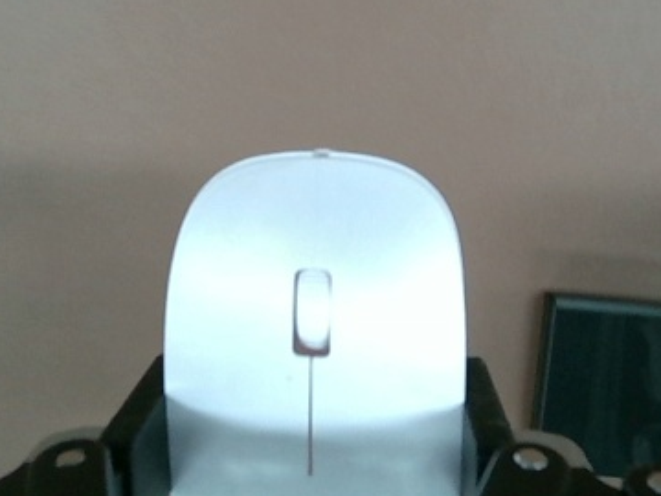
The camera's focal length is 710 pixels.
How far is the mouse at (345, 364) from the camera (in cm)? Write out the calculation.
True size: about 5.7 cm
Edge pixels: (164, 364), (465, 364)
Apparent size = 465 - 164 = 301 px
Depth = focal length * true size / apparent size = 710 * 5.7 / 301 = 13.4 cm
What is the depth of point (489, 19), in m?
0.329
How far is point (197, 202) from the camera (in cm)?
13.4
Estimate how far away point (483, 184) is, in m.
0.334
